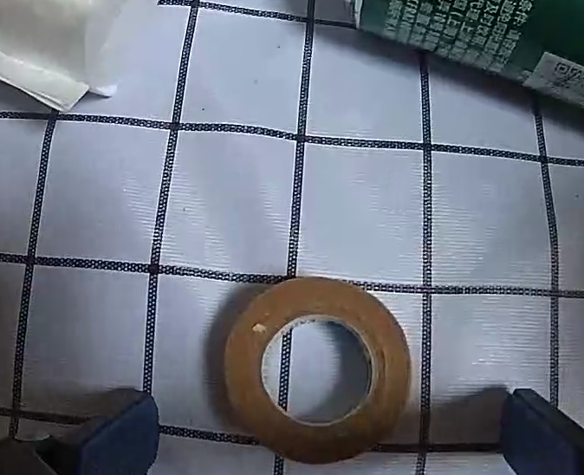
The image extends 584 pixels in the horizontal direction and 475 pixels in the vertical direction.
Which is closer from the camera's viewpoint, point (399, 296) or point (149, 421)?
point (149, 421)

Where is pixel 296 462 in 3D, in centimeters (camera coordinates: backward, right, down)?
(-15.0, 0.1, 5.4)

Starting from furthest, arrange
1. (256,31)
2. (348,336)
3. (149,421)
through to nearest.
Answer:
(256,31), (348,336), (149,421)

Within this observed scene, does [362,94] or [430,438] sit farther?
[362,94]

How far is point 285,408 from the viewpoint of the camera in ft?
0.501

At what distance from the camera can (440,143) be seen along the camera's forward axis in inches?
6.78

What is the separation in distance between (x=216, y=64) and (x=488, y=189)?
0.082m

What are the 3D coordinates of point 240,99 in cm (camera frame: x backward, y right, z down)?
(-17.4, -1.4, -3.8)

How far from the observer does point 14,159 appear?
0.165m

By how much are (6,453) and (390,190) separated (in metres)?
0.115

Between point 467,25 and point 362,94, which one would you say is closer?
point 467,25

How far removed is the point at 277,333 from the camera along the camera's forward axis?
0.150 meters

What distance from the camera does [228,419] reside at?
0.498 feet

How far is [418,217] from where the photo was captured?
0.166m

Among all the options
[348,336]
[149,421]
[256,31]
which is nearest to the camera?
[149,421]

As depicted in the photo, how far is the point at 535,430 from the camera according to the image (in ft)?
0.388

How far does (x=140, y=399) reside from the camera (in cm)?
13.4

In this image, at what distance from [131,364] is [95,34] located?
0.079 m

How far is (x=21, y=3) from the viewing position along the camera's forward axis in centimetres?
13.0

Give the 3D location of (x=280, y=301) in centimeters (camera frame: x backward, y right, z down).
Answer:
(-15.1, -0.3, 1.5)

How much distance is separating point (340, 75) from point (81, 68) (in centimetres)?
7.1

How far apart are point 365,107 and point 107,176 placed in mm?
72

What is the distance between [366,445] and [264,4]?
12.5 cm
